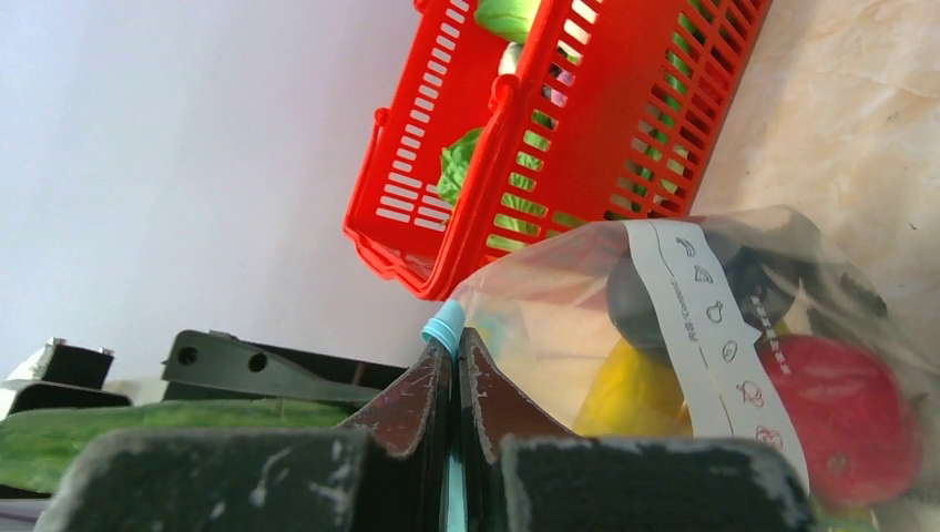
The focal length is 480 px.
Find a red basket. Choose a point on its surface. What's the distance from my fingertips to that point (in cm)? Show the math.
Where the fingertips would meet: pixel (457, 335), depth ≈ 14.9 cm
Red basket: pixel (654, 67), depth ≈ 37.7 cm
Forward = object depth - fingertip depth = 37.7 - 14.9 = 22.8 cm
Right of the fingertips ≈ 15.0 cm
Down from the fingertips ≈ -18.1 cm
Total distance = sqrt(forward^2 + right^2 + down^2) = sqrt(22.8^2 + 15.0^2 + (-18.1)^2) = 32.7 cm
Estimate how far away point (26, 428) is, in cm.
17.2
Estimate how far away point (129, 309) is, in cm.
66.7
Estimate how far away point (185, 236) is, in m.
0.681
